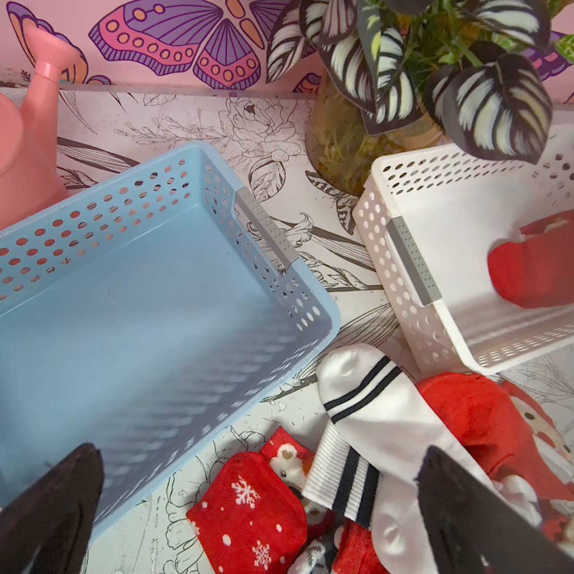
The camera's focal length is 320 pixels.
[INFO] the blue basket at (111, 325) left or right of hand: Left
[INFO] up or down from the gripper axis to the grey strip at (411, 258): Down
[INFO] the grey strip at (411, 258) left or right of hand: Right
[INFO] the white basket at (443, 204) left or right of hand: Right
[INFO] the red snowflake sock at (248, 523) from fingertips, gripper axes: 0.9 cm to the left, 18.2 cm down and 8.1 cm forward
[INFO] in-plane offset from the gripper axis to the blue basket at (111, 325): 14.4 cm to the left and 9.0 cm down
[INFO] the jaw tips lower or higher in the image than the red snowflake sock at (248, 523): Higher
